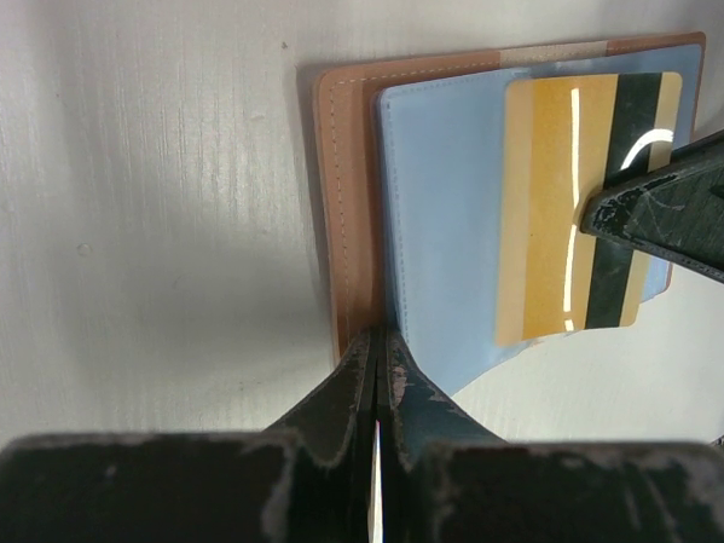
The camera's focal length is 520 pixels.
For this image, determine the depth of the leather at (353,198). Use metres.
about 0.129 metres
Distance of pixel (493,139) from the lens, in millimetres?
about 140 millimetres
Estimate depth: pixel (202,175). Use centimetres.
about 11.3 centimetres
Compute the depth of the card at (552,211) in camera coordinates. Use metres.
about 0.158 metres
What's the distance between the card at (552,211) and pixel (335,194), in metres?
about 0.072 metres
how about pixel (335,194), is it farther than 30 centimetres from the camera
no
